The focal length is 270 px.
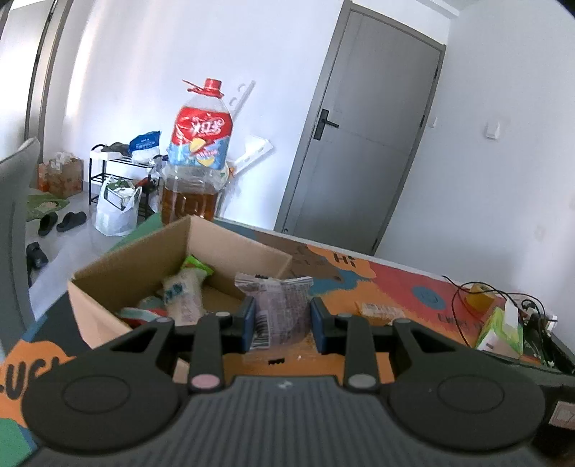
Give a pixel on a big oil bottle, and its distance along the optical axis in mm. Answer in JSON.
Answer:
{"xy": [196, 168], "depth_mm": 446}

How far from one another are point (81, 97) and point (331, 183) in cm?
238.4

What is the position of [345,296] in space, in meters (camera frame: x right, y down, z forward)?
(0.110, 0.103, 0.467)

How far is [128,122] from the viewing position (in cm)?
177.1

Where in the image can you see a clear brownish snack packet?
(278, 306)

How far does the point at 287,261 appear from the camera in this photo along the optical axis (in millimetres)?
314

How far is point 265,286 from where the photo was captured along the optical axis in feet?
0.457

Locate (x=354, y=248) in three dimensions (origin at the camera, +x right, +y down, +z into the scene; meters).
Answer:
(0.596, 0.071, 2.226)

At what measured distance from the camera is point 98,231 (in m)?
1.592

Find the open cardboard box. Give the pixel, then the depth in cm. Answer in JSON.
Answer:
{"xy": [119, 280], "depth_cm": 24.6}

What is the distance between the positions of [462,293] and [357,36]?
1.861 metres

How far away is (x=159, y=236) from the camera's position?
0.980ft

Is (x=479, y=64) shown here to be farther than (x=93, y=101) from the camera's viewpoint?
No

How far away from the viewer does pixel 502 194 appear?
2.966 ft

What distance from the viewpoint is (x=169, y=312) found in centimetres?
24.6

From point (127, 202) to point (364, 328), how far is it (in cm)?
184.5

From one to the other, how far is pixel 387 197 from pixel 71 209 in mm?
2625

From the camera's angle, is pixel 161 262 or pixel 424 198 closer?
pixel 161 262

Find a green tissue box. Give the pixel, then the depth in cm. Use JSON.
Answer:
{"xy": [501, 329], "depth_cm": 36.1}

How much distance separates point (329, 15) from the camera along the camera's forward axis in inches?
55.80

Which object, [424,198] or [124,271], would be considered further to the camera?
[424,198]
